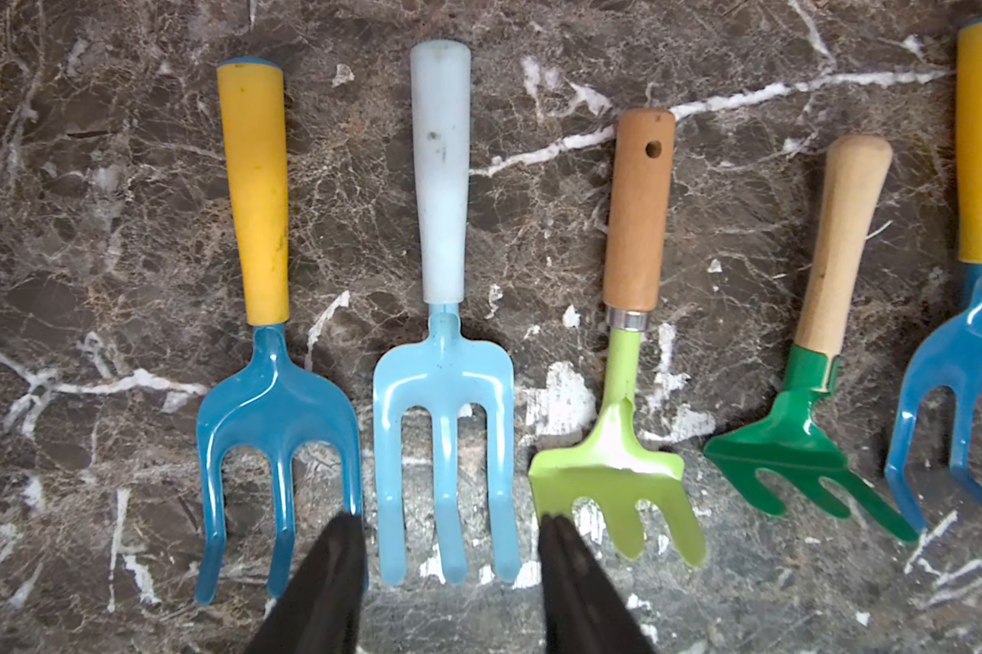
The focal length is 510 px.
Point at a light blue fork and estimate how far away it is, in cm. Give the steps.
Pixel: (443, 374)
Edges: (430, 41), (450, 582)
Size in pixels = √((450 − 430)² + (582 − 41)²) = 541 px
True size ≈ 21.7 cm
Distance from the camera = focal length × true size / size in pixels = 510 × 21.7 / 541 = 20.5 cm
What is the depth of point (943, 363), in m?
0.236
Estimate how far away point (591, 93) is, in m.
0.233
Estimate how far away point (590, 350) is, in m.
0.240
